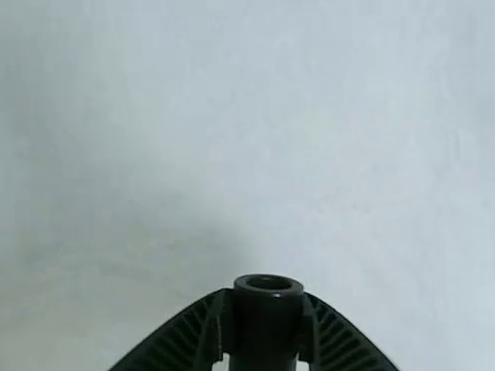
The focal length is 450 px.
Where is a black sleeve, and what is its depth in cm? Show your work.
Position in the image: (263, 346)
Opposite edges: (229, 345), (299, 350)
Size in pixels = √((299 - 229)² + (350 - 345)²) = 70 px
True size ≈ 2.0 cm
Distance from the camera = focal length × true size / size in pixels = 450 × 2.0 / 70 = 12.9 cm
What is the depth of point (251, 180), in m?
0.155
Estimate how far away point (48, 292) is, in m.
0.162
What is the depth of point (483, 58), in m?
0.147
